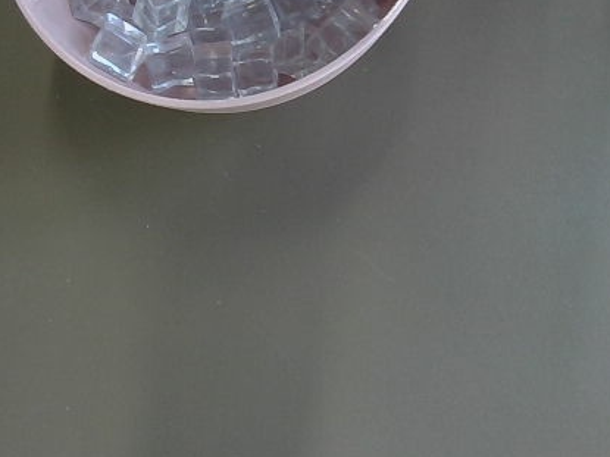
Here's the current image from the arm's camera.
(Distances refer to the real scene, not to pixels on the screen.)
Prompt: The spot at <347, 165> is how far from the spot at <281, 60>?
Response: Approx. 0.077 m

Prompt: Of the spot at <281, 60> and the spot at <156, 140>, which has the smaller depth?
Response: The spot at <281, 60>

Prompt: Please report the distance between the lens and the spot at <266, 324>.
Response: Approx. 0.366 m

Prompt: Find the distance between the spot at <347, 165> and the camera.
Response: Approx. 0.370 m

Prompt: In three-dimensional space, how far apart are the spot at <156, 140> and the spot at <196, 74>?
Response: Approx. 0.066 m

